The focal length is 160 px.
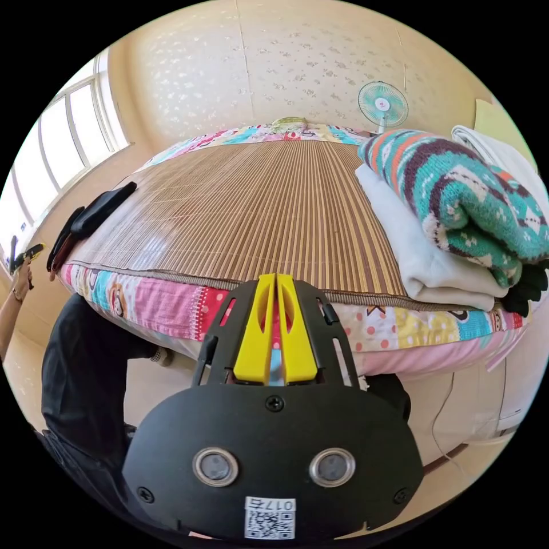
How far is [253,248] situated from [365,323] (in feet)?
0.59

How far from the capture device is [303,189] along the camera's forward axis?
0.31 metres

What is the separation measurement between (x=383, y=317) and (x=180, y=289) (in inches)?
10.40

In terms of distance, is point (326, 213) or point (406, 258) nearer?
point (406, 258)

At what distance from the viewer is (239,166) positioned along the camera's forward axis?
0.42m

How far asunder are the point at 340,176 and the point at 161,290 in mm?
468

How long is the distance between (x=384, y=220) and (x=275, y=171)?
0.996 ft

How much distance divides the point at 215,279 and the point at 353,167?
0.51 metres

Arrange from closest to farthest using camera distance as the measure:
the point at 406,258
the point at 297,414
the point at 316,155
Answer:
1. the point at 297,414
2. the point at 406,258
3. the point at 316,155

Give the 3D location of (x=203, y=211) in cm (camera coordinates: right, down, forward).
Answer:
(-14.4, -13.8, 28.8)

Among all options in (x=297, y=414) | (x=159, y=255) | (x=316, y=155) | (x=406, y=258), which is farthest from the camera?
(x=316, y=155)

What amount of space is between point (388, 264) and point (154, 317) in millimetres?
344

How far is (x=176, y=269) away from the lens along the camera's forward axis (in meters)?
0.21

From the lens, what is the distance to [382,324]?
0.526ft

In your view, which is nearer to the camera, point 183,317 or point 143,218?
point 183,317

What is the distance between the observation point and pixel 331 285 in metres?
0.19

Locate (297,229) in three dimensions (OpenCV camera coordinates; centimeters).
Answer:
(3.7, -8.2, 24.6)

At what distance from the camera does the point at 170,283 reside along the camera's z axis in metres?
0.20

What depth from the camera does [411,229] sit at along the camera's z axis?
6.16 inches

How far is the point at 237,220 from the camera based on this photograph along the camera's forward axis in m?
0.26

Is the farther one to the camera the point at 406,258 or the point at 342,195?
the point at 342,195

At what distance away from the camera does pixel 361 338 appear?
0.16 meters

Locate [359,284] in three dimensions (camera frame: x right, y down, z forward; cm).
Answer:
(11.0, 0.5, 18.9)
